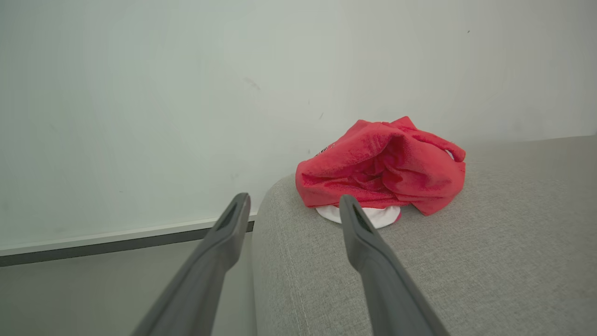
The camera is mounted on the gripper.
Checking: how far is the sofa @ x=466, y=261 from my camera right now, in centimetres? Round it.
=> The sofa @ x=466, y=261 sits about 19 centimetres away.
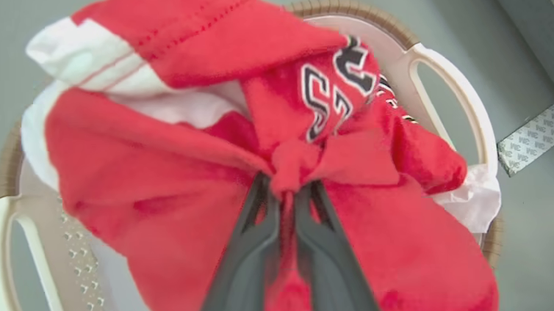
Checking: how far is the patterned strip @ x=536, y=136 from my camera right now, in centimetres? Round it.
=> The patterned strip @ x=536, y=136 sits about 43 centimetres away.
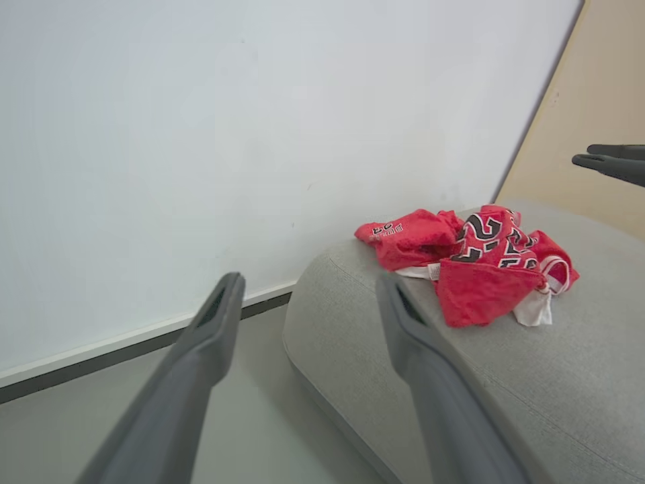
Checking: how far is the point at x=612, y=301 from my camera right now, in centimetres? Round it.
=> The point at x=612, y=301 sits about 51 centimetres away.
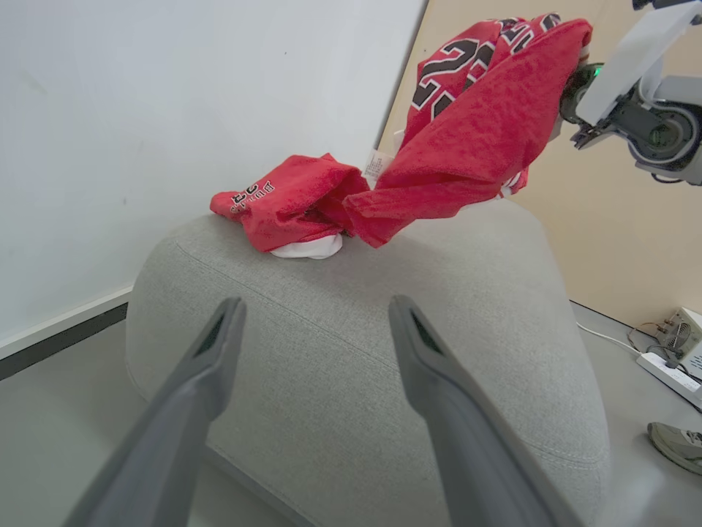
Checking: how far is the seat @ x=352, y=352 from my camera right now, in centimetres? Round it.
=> The seat @ x=352, y=352 sits about 34 centimetres away.
